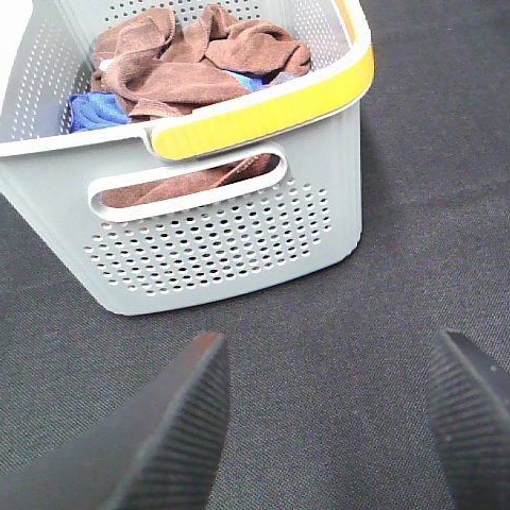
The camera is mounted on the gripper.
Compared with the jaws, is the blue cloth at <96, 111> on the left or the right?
I'm going with left.
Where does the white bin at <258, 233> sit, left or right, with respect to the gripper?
Should be left.
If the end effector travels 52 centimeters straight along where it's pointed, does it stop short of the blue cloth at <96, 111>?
no
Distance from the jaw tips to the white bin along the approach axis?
I'd say 25 centimeters.
